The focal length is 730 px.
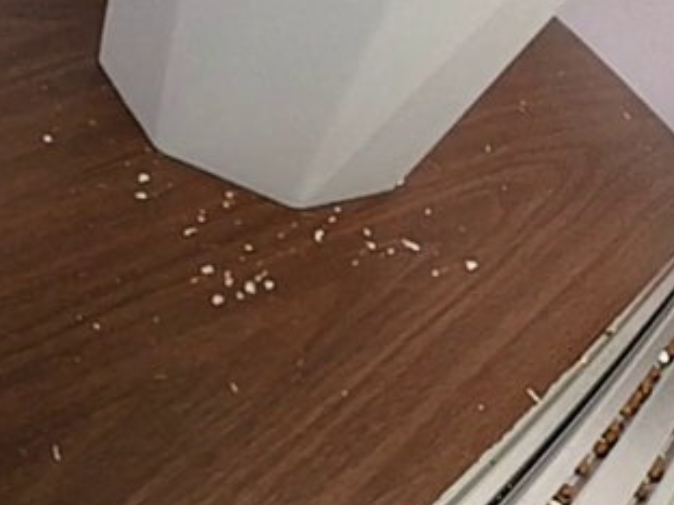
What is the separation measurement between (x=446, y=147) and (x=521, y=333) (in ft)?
0.391

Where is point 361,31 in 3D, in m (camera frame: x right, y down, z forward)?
(0.009, -0.072, 0.229)

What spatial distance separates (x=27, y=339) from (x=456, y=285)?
18.8 centimetres

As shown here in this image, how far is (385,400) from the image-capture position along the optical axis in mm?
262

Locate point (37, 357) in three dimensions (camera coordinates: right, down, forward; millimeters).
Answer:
(-92, 31, 210)

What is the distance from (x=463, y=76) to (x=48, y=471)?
0.195 metres

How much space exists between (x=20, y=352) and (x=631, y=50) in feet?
2.152

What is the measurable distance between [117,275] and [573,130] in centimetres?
36.5

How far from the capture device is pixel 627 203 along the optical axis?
0.466 m

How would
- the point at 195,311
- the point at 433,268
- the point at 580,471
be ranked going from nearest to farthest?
the point at 195,311 < the point at 580,471 < the point at 433,268

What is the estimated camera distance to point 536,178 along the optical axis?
0.424 metres

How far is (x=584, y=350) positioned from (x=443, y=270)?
0.275ft

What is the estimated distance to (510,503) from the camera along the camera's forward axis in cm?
25.8

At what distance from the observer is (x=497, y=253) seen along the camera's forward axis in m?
0.355

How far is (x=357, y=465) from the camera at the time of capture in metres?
0.239

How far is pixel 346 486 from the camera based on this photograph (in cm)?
23.1

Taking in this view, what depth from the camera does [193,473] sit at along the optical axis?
0.209 m

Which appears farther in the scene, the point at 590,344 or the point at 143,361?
the point at 590,344

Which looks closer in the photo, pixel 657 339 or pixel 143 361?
pixel 143 361

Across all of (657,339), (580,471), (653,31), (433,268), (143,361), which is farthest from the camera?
(653,31)

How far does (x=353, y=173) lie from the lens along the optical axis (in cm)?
29.9

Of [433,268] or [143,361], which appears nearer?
[143,361]

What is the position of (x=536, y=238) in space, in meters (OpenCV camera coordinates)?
(0.107, -0.009, 0.381)
